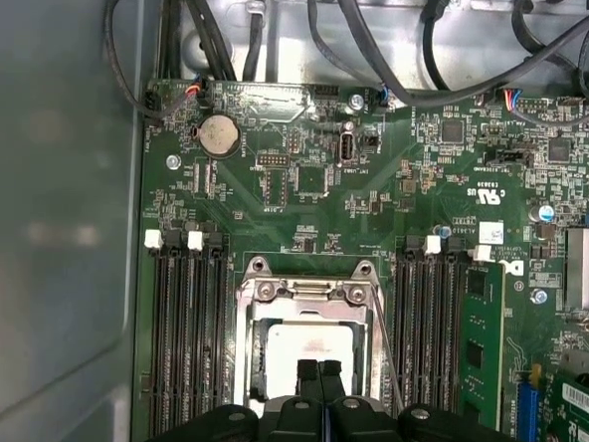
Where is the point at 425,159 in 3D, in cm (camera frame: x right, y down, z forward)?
(6.9, -3.2, 20.8)

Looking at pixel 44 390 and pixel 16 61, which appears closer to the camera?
pixel 16 61

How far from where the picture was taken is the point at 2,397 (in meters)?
0.114

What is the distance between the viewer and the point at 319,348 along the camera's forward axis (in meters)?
0.196

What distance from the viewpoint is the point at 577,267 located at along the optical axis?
7.77 inches

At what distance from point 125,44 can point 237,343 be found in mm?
156

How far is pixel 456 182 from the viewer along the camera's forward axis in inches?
8.17

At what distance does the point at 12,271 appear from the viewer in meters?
0.116

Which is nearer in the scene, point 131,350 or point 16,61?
point 16,61

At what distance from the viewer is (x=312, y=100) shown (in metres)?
0.208

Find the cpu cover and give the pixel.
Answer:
[306, 293]

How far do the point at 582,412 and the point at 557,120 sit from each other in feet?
0.471

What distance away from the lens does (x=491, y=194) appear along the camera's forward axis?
207 millimetres

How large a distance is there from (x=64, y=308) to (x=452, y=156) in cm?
19.2

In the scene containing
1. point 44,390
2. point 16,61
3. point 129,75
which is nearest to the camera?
point 16,61

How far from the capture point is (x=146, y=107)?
0.657 ft

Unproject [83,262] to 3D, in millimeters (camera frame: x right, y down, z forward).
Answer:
(-84, 16, 157)

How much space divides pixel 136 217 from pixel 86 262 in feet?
0.160
